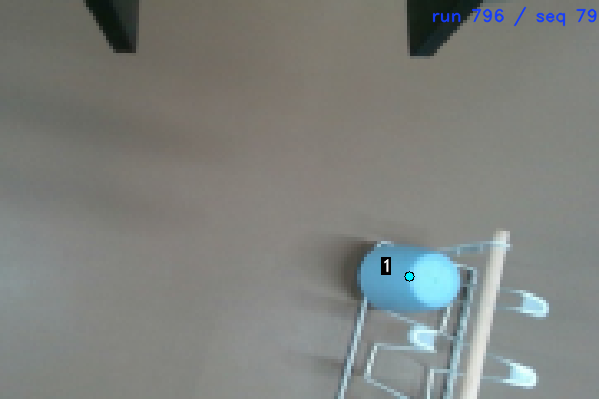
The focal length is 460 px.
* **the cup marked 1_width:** 66 mm
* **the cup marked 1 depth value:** 442 mm
